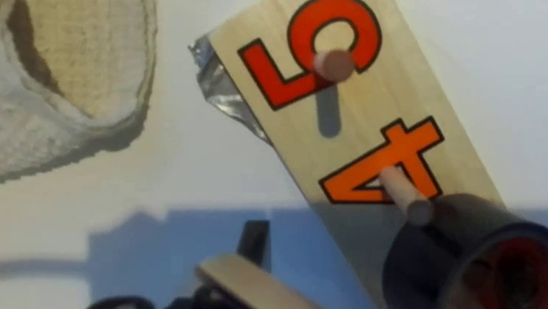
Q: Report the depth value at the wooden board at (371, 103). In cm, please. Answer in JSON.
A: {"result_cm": 16.1}
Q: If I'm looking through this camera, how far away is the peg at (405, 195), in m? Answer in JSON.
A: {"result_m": 0.156}
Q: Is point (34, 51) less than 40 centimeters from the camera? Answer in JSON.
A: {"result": true}
